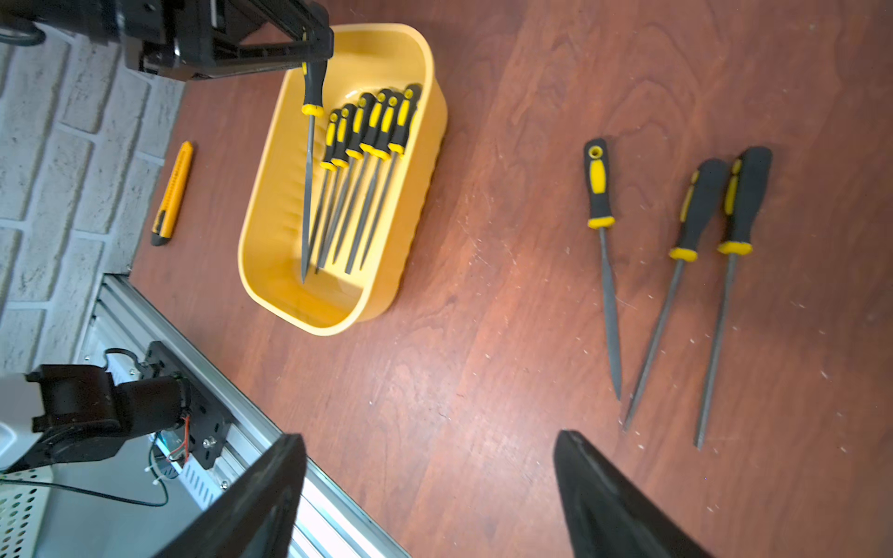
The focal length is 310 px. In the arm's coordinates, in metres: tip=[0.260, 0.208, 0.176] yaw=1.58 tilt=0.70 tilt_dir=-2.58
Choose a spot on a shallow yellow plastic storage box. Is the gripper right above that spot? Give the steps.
Shallow yellow plastic storage box: at (383, 53)
Spot straight below the gripper: (520, 368)
Gap right in the picture ≈ -0.111 m
Gap up in the picture ≈ 0.261 m
Picture right, in the arm's axes = (cos(yaw), sin(yaw)) = (cos(1.58), sin(1.58)) = (-0.009, 1.000)
Picture up, in the arm's axes = (-sin(yaw), cos(yaw)) = (-1.000, -0.009)
Move = gap right × picture right + gap up × picture up = -0.111 × (-0.009, 1.000) + 0.261 × (-1.000, -0.009) = (-0.260, -0.113) m
Goal = tip + move = (0.260, 0.208) + (-0.260, -0.113) = (0.000, 0.095) m
Distance to move = √((-0.260)² + (-0.113)²) = 0.283 m
Lined up (within 0.02 m)? 0.283 ≥ 0.02, so no
